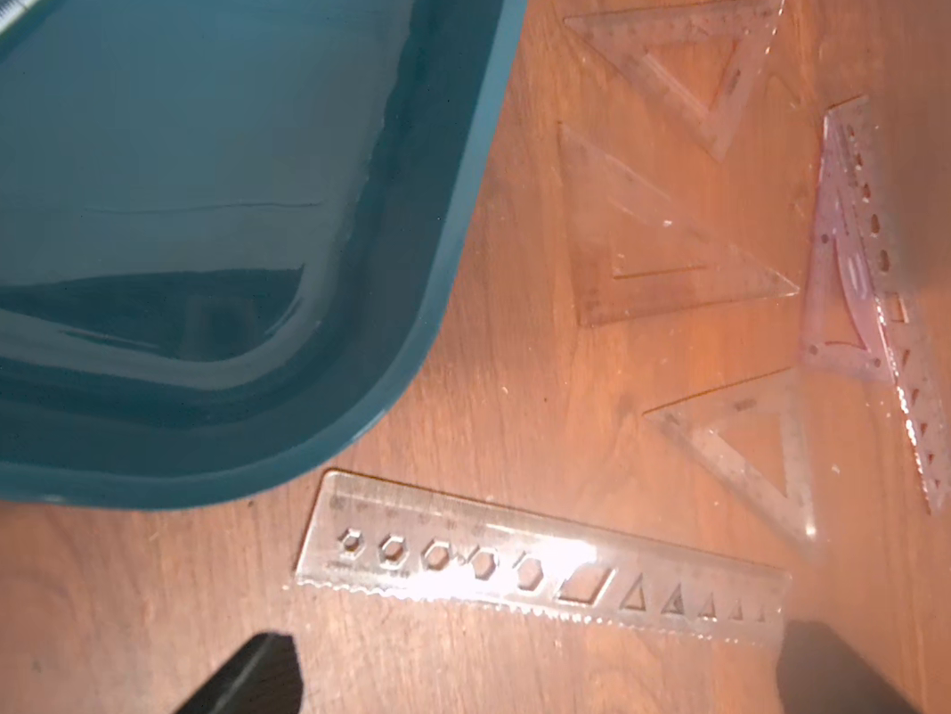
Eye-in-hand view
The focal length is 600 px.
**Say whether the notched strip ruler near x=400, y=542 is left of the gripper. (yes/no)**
Yes.

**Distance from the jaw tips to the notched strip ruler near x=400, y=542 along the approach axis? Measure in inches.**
3.0

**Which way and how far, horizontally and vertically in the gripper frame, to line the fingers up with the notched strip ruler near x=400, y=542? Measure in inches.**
1.8 left; 2.5 down

